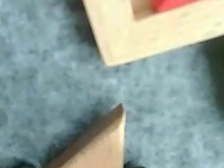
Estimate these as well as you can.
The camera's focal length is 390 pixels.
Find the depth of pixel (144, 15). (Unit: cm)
About 8.5 cm.
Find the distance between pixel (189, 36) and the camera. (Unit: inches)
3.4 in, roughly.
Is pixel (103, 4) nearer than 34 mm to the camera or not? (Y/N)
N
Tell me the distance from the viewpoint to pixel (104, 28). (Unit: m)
Somewhere near 0.084 m.
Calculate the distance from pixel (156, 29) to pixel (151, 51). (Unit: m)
Straight line: 0.005 m.
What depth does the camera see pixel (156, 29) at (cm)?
Close to 8.4 cm.
